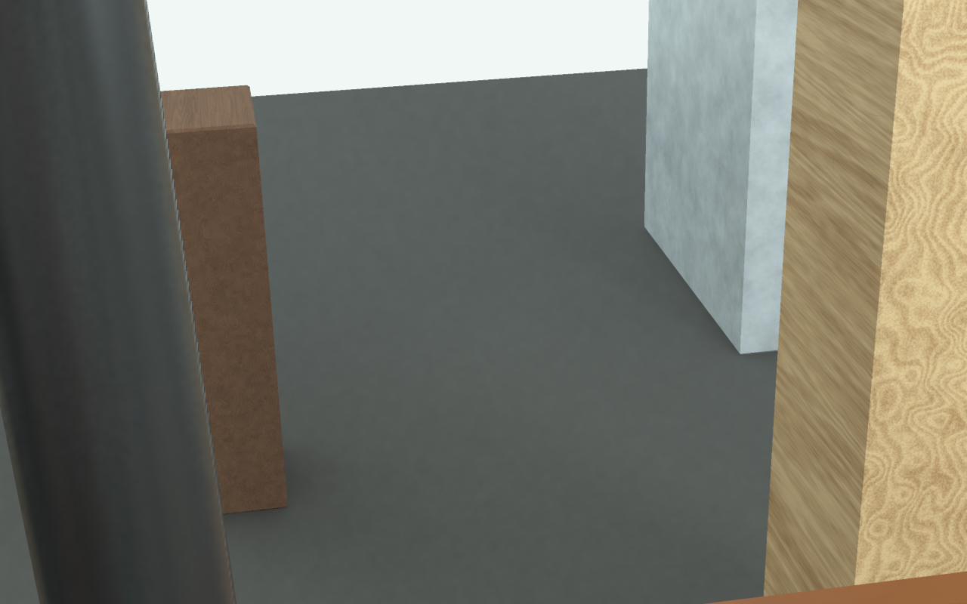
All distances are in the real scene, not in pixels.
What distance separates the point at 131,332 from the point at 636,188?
3405 millimetres

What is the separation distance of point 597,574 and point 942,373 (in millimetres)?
886

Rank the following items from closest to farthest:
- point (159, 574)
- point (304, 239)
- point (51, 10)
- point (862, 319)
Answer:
point (51, 10), point (159, 574), point (862, 319), point (304, 239)

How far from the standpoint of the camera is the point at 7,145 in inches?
13.52

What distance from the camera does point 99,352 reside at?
362 mm

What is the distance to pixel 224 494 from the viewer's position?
243.2 cm

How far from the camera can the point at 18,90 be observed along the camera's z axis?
33.8cm

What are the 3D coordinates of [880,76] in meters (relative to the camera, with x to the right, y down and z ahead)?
(0.346, -0.196, 1.404)

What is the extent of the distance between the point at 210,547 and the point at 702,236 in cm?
273.1

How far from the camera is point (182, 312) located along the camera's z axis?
1.237 feet

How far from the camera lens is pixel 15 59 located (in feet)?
1.102

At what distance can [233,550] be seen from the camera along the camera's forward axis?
2.358 m

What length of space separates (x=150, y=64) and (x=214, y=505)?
11.1 cm

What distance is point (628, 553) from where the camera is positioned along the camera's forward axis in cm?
232.7

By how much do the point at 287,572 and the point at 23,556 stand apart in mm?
397

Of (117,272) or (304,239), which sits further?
(304,239)

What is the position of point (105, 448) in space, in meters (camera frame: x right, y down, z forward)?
(-0.087, 0.034, 0.370)

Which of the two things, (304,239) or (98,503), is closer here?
(98,503)

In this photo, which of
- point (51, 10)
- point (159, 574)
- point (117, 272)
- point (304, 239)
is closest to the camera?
point (51, 10)

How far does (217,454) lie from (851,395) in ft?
3.776

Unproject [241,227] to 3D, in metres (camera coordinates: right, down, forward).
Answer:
(-0.341, -0.105, 2.269)

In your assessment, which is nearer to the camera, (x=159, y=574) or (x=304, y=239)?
(x=159, y=574)

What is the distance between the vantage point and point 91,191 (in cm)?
34.9
